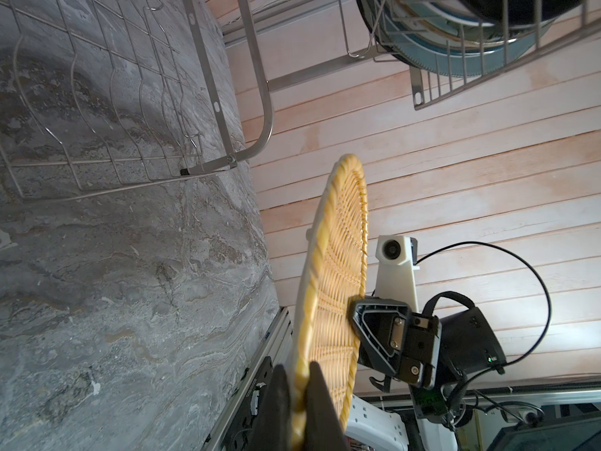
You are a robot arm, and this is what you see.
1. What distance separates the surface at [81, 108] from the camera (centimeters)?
23.4
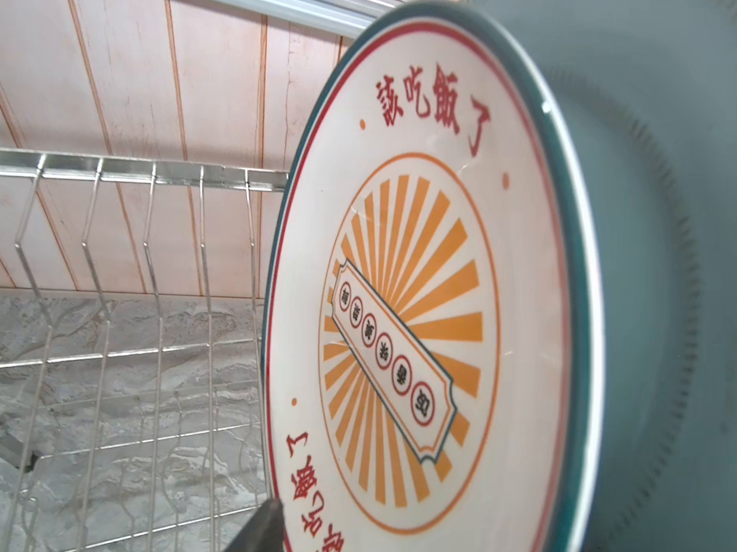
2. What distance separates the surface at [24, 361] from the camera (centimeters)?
44.7
